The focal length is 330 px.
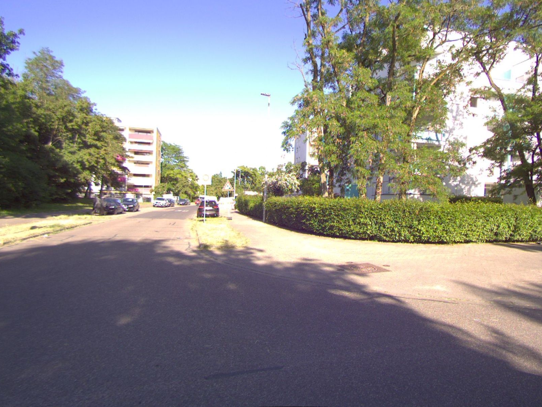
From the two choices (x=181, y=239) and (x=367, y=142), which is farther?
(x=367, y=142)

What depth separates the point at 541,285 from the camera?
21.6 ft

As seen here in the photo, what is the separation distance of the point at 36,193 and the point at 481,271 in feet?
101

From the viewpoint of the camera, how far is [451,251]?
10191 mm

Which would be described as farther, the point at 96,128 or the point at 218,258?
the point at 96,128

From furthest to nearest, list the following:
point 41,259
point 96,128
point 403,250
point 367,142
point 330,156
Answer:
point 96,128 > point 330,156 > point 367,142 > point 403,250 > point 41,259

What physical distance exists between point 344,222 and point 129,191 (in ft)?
243

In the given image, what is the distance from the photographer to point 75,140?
133 ft

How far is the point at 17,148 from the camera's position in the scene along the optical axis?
102ft

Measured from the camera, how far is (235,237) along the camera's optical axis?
43.0ft

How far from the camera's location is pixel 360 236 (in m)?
13.2

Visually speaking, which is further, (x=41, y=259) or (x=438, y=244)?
(x=438, y=244)

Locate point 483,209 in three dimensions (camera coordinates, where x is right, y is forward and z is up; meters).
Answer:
(8.13, 12.24, -0.22)

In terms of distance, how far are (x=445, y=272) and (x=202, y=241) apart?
7776 millimetres

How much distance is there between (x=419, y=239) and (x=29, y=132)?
38.5 metres

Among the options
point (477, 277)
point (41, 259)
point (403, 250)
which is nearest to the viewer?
point (477, 277)

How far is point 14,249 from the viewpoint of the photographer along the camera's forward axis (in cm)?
1004

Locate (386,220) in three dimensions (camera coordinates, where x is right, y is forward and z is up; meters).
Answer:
(4.31, 12.21, -0.63)

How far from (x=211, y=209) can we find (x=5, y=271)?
21761mm

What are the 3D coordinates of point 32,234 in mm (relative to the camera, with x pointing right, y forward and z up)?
(-9201, 13570, -1159)

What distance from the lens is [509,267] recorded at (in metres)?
8.03

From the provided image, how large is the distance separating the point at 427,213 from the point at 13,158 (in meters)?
29.4

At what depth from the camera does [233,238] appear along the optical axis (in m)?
12.6
